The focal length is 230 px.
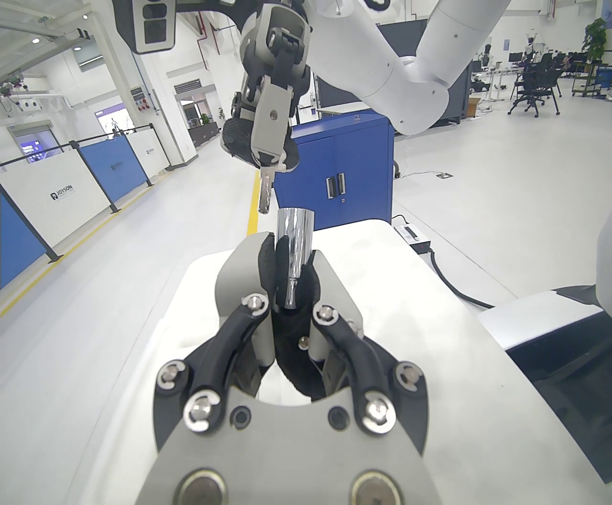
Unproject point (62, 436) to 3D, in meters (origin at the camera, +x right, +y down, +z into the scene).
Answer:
(-1.058, 0.829, 0.920)

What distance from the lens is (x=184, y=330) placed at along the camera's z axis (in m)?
0.436

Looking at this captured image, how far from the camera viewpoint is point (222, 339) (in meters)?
0.076

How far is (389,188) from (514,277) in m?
0.840

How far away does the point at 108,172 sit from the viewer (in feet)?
12.057

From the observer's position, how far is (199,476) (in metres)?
0.049

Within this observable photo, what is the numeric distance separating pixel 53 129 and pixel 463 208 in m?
7.152

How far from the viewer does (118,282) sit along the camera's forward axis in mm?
1884

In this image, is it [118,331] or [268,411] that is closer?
[268,411]

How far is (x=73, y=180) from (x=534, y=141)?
20.116 feet

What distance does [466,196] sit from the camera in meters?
1.932

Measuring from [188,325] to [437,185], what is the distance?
2.545m

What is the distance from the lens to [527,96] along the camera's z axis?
3.744 metres

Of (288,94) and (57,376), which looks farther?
(57,376)

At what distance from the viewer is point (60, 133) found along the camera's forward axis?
14.356 feet

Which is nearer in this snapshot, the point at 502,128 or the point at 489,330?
the point at 489,330

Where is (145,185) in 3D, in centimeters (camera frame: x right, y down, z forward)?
(-319.6, -153.3, 484.6)
